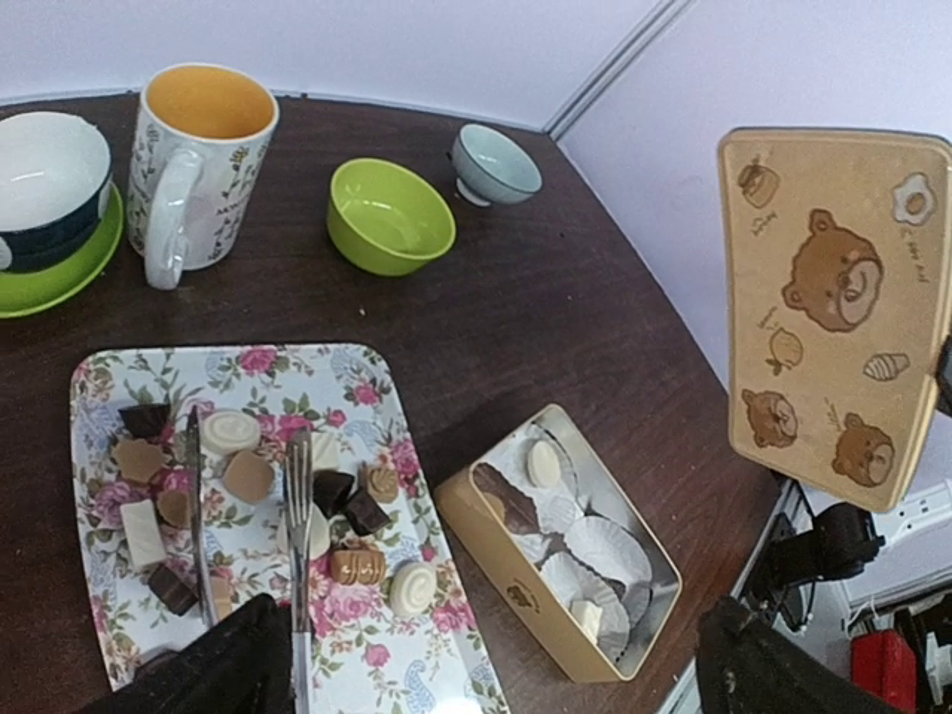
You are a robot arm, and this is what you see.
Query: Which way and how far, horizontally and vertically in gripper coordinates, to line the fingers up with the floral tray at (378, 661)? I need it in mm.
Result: left by 67 millimetres, down by 172 millimetres
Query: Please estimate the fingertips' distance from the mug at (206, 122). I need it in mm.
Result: 342 millimetres
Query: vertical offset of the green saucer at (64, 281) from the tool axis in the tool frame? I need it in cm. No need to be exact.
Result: up by 4 centimetres
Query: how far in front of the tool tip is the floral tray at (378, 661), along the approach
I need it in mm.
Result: 99 millimetres
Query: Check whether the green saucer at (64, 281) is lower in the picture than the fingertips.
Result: no
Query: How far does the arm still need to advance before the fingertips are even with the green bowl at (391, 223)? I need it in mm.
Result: 386 millimetres
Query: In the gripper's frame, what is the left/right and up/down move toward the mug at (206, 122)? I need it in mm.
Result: left by 194 millimetres, up by 127 millimetres
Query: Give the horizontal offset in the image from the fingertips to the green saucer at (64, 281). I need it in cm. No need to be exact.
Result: left by 27 centimetres
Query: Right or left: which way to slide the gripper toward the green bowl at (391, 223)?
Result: left
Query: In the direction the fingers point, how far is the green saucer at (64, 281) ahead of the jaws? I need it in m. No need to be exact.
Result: 0.17 metres
